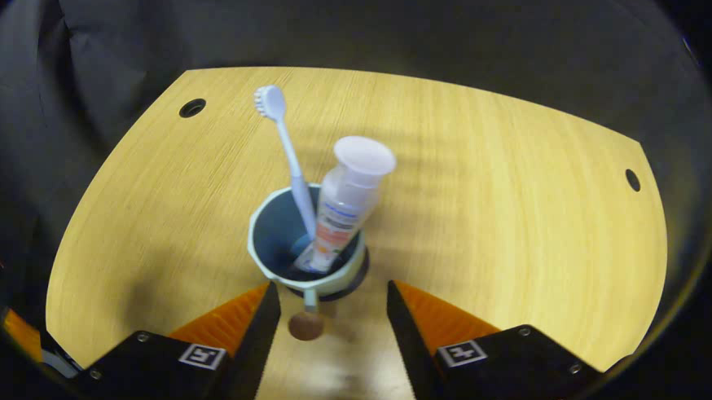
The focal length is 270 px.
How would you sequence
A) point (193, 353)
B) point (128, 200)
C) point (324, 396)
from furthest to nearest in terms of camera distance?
point (128, 200) → point (324, 396) → point (193, 353)

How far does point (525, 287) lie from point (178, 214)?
18.16 inches

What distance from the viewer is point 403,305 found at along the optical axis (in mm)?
123

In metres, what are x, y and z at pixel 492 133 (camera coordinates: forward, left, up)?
(0.365, -0.213, 0.113)

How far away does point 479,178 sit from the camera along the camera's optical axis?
0.331 metres

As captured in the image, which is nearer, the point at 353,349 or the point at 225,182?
the point at 353,349

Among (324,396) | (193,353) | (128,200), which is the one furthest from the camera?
(128,200)

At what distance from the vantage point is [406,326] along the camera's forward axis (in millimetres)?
111

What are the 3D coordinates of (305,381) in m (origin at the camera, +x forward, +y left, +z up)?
(0.218, 0.045, -0.220)

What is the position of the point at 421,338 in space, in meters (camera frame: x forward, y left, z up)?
(0.090, -0.028, -0.061)

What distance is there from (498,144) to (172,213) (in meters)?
0.480

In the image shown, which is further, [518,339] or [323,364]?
[323,364]

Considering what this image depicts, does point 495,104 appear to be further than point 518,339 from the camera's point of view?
Yes

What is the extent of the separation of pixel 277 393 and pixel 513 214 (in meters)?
0.372

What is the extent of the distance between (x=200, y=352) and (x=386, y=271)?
9.13 inches

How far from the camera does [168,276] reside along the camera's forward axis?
10.34 inches

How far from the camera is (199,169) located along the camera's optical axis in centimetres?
33.3

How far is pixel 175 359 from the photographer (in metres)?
0.055

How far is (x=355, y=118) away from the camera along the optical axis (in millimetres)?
381

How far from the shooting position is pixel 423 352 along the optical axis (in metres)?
0.084

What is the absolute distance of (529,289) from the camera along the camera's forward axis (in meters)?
0.262

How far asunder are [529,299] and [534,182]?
18.2 cm

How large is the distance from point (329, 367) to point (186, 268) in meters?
0.213
